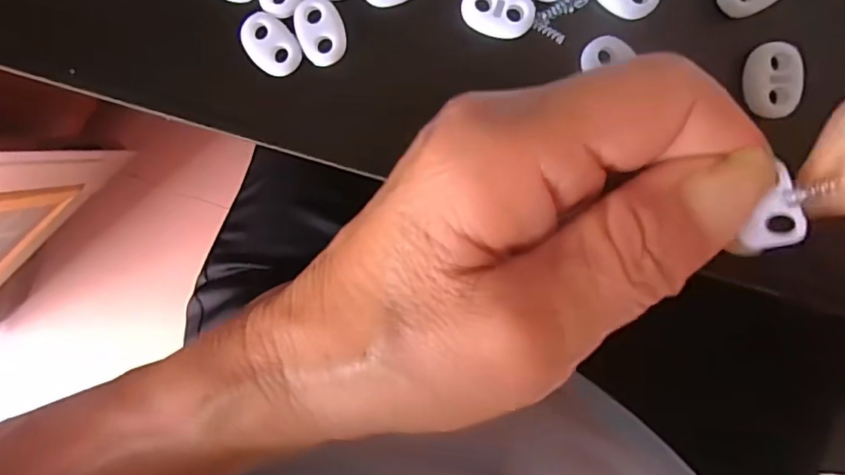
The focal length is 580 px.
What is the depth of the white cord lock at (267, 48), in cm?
19.2
